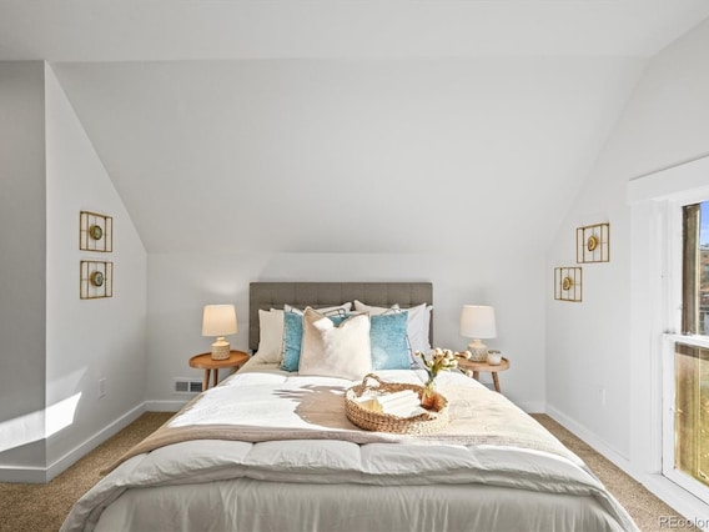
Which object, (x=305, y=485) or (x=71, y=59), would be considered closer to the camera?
(x=305, y=485)

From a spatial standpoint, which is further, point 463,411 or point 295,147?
point 295,147

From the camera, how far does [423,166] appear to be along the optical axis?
3048 millimetres

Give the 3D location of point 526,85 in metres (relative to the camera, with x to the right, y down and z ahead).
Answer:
(1.09, -1.15, 2.58)

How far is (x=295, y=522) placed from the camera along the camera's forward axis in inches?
53.7

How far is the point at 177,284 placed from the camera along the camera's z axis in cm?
362

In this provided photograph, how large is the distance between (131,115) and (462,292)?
9.88 feet

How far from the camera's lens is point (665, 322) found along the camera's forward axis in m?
2.48

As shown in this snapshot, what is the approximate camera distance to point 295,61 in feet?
7.99

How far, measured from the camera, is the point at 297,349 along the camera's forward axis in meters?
2.80

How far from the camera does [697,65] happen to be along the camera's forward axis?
7.09 ft

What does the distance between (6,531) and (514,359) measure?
12.2 feet

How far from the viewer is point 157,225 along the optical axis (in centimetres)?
340

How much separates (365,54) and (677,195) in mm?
1944

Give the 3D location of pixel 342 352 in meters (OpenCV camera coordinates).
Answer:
(-0.08, 0.57, 2.62)

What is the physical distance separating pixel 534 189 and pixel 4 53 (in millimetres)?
3690

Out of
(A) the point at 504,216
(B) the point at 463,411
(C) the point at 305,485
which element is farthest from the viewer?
(A) the point at 504,216

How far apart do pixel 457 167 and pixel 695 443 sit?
221 centimetres

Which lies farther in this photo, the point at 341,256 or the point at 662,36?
the point at 341,256

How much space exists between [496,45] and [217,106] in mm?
1770

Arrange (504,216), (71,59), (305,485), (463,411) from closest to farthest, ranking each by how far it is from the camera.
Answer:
(305,485), (463,411), (71,59), (504,216)

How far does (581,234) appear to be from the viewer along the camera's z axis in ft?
10.5

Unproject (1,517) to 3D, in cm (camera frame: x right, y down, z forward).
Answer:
(-186, 132, 203)
